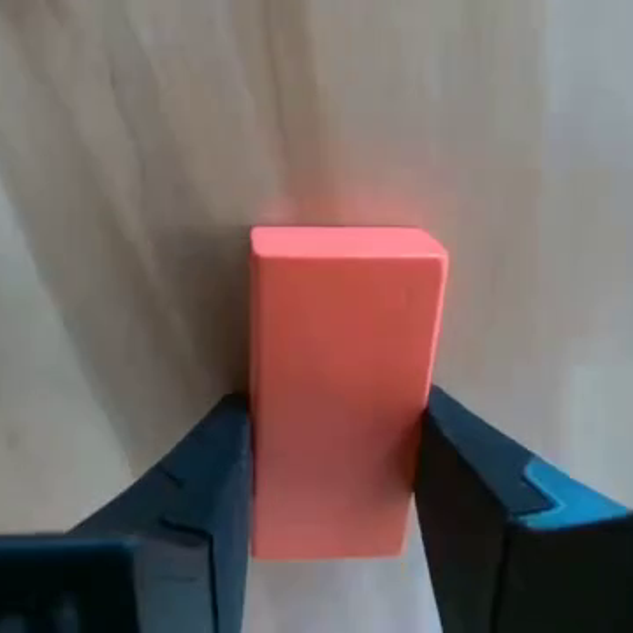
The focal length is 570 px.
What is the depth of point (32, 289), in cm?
10.3
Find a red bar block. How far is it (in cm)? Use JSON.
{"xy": [349, 280], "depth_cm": 8.4}
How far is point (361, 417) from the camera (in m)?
0.094
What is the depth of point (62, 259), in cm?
10.1
